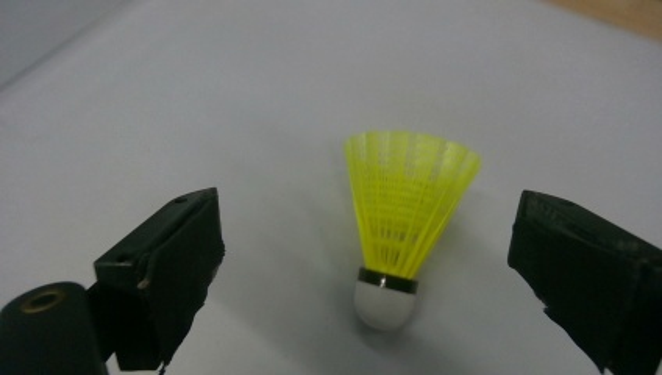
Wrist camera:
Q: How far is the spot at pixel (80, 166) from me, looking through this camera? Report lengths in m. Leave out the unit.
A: 0.195
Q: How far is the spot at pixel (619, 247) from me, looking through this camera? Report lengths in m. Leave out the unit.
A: 0.062
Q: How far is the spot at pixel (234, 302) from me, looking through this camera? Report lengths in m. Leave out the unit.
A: 0.162
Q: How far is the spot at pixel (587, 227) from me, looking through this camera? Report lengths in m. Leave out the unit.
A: 0.068
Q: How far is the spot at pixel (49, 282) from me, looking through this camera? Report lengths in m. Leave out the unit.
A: 0.165
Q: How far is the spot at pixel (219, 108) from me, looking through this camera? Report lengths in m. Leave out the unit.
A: 0.216
